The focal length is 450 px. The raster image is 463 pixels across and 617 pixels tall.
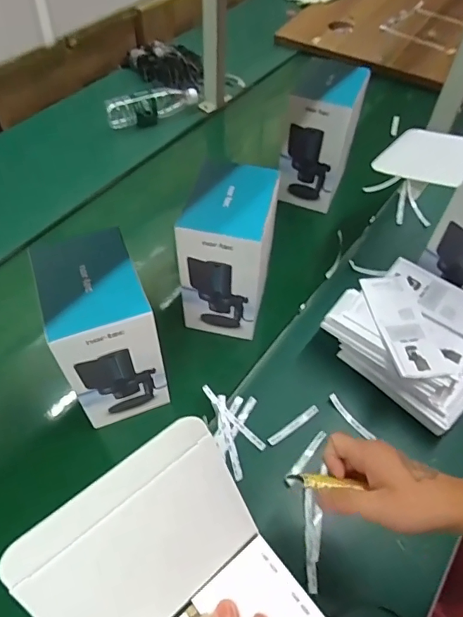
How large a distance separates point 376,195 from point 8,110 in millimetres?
927

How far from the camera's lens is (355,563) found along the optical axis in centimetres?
56.8

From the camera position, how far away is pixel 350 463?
428 mm

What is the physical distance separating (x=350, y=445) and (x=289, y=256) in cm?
63.5

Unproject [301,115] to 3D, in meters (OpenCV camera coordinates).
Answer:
(0.125, -0.344, 0.811)

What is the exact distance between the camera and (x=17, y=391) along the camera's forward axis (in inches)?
46.78

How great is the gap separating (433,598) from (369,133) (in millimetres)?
1036

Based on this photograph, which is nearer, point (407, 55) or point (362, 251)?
point (362, 251)

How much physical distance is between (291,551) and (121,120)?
99.0 centimetres

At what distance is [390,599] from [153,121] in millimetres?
1069

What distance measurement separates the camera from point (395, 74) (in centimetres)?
128.8

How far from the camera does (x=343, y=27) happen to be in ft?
4.544

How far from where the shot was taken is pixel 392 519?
1.232 ft

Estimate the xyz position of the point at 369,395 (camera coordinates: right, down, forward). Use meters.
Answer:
(0.212, 0.133, 0.698)

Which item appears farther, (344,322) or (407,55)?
(407,55)

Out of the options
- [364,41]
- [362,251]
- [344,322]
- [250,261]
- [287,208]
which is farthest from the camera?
[364,41]

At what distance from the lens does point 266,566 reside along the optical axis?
356 mm

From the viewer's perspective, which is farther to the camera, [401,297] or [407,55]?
[407,55]

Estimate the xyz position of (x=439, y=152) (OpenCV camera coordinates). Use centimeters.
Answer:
(33.8, -25.5, 74.0)

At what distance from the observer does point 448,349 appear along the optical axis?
26.05 inches

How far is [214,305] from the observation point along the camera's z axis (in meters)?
0.704

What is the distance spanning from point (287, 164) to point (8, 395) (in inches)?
35.31

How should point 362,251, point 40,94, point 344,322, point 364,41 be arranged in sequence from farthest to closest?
1. point 364,41
2. point 40,94
3. point 362,251
4. point 344,322
